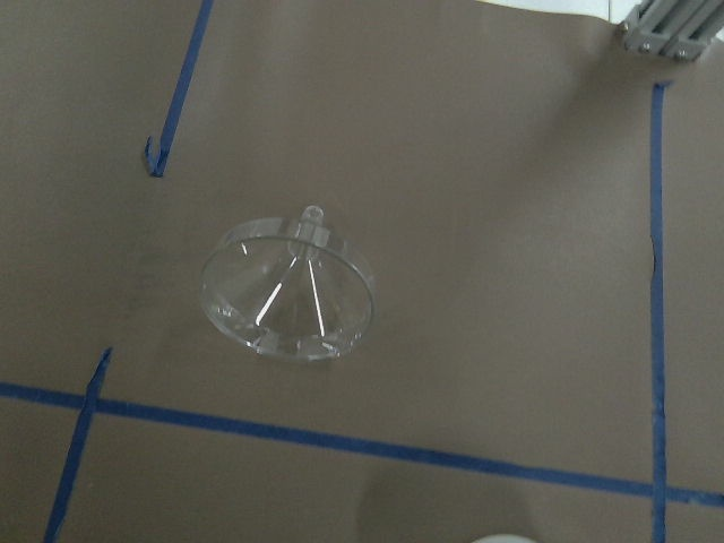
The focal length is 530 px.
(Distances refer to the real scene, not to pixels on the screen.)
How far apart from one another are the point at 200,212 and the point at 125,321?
96mm

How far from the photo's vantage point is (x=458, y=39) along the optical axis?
1.495ft

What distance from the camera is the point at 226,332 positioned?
37.3 centimetres

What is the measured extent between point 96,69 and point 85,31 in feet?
0.131

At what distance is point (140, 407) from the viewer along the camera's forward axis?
0.355 meters

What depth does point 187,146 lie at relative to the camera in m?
0.411

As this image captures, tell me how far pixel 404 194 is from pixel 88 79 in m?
0.270

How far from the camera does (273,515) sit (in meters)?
0.343

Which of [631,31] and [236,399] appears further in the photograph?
[631,31]

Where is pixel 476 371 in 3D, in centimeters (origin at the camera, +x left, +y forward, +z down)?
(-8.2, 37.7, 7.0)

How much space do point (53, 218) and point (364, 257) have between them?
0.231 meters

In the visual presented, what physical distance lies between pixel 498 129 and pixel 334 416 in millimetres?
264

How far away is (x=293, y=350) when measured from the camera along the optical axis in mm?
372

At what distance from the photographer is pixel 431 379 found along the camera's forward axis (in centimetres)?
37.4

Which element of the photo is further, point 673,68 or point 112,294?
point 673,68

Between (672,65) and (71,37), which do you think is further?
(672,65)

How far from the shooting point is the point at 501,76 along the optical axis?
44.8 cm

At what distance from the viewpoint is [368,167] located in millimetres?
416

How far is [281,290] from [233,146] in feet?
0.405

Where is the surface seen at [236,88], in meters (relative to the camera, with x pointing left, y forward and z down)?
(0.102, 0.428, -0.151)

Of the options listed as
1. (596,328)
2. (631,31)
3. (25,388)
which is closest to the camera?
(25,388)

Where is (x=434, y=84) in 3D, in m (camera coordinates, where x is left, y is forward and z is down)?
(-0.061, 0.441, -0.160)

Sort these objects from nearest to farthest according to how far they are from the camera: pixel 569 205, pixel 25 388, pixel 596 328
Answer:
1. pixel 25 388
2. pixel 596 328
3. pixel 569 205
